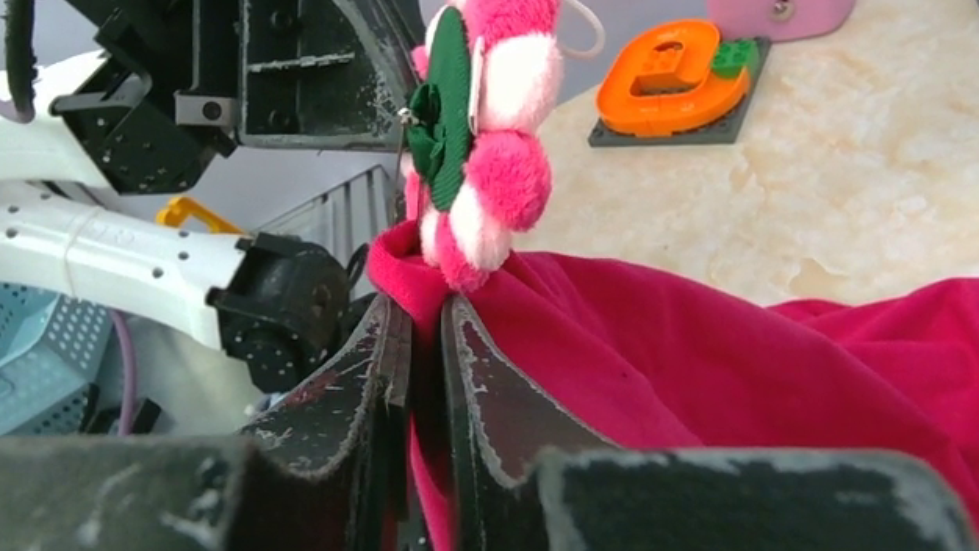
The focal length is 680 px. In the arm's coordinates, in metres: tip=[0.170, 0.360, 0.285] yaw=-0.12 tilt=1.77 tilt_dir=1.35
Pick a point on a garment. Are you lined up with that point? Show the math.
Garment: pixel (953, 374)
Going straight down, the gripper lands at: (426, 307)
Offset right in the image ≈ 0.161 m
Offset up in the image ≈ 0.104 m, ignoring height (the point only appears below the landing spot because of the viewpoint)
Image right, in the arm's axes = (cos(yaw), sin(yaw)) = (cos(-0.12), sin(-0.12)) = (0.993, -0.120)
Image up, in the arm's axes = (-sin(yaw), cos(yaw)) = (0.120, 0.993)
Move = offset right * image right + offset up * image up = 0.161 * (0.993, -0.120) + 0.104 * (0.120, 0.993) = (0.172, 0.084) m
Target = tip + move = (0.170, 0.360) + (0.172, 0.084) = (0.342, 0.444) m
Distance to move = sqrt(0.172^2 + 0.084^2) = 0.191 m
Lined up (within 0.02 m)? 0.191 >= 0.02, so no
